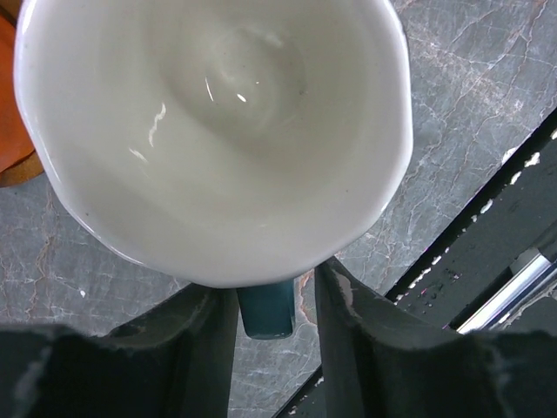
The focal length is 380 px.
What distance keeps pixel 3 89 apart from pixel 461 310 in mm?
266

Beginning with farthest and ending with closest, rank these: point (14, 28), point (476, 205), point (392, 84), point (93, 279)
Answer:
1. point (93, 279)
2. point (476, 205)
3. point (14, 28)
4. point (392, 84)

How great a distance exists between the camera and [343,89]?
0.283ft

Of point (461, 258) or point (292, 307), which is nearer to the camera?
point (292, 307)

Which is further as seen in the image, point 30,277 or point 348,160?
point 30,277

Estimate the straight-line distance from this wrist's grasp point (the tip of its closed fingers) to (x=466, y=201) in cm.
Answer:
12.5

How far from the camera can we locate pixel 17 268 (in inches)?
9.24

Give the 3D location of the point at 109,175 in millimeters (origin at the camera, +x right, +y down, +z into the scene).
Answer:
(-40, -8, 89)

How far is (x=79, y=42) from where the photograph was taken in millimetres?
79

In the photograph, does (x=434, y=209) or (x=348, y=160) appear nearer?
(x=348, y=160)

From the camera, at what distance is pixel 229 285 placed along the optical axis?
96mm

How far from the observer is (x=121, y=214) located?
0.09m

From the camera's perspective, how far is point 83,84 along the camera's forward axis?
0.270 ft

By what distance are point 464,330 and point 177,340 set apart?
0.760 ft

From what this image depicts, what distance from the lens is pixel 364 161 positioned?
0.281 feet

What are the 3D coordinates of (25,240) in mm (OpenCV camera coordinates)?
(-153, 19, 227)

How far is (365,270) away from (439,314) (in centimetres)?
6.0

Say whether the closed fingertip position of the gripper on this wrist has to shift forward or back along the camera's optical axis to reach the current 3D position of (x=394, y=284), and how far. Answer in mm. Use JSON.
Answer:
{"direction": "forward", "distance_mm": 82}

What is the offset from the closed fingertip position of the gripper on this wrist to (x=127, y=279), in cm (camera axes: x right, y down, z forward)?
(-9.4, 2.5, 8.6)

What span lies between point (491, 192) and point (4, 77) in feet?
0.78

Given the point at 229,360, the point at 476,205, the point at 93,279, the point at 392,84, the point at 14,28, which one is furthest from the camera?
the point at 93,279

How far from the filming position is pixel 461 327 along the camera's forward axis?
0.24 m

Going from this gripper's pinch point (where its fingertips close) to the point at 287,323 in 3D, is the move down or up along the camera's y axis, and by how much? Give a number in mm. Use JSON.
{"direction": "down", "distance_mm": 18}

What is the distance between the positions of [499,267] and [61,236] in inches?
10.39

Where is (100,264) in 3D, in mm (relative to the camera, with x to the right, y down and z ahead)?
(-110, 34, 232)

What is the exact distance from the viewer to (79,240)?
0.23 m

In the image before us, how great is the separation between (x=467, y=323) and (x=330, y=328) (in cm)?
17.8
